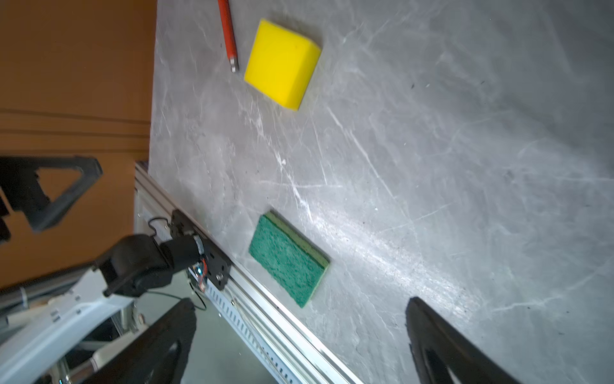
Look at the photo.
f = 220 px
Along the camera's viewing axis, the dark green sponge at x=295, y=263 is 28.9 cm out.
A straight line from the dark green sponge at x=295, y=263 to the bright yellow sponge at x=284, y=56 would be 24.1 cm long.
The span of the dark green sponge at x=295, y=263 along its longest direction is 11.4 cm.
